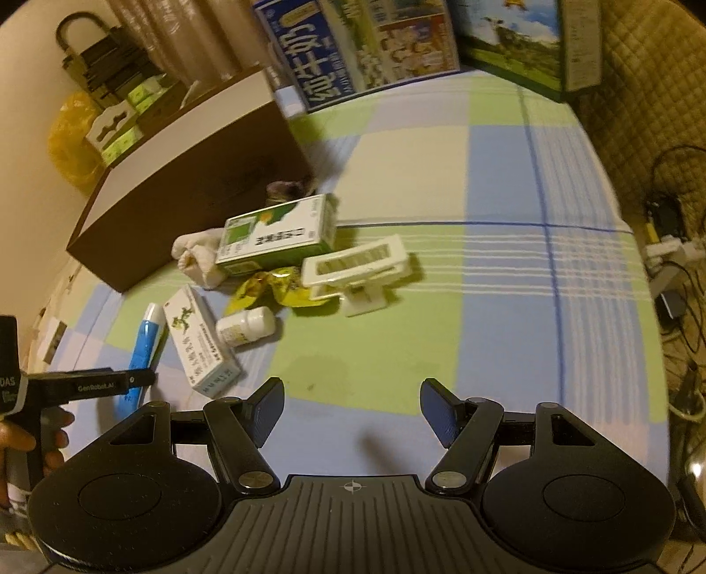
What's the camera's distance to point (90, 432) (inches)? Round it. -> I'd estimate 12in.
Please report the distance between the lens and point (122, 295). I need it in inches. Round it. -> The depth is 16in.
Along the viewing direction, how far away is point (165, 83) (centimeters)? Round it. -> Roughly 114cm.
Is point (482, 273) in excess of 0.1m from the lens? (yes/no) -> yes
